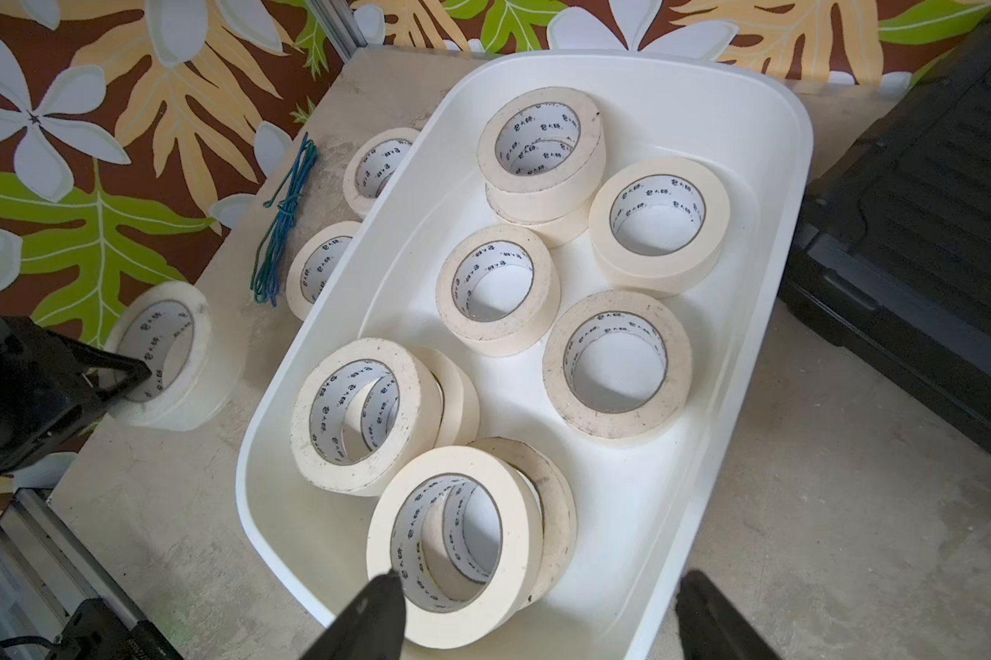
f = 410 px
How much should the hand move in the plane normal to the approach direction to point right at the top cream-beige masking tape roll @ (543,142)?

right 0.006 m, then up 0.089 m

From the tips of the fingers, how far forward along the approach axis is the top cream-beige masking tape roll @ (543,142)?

0.406 m

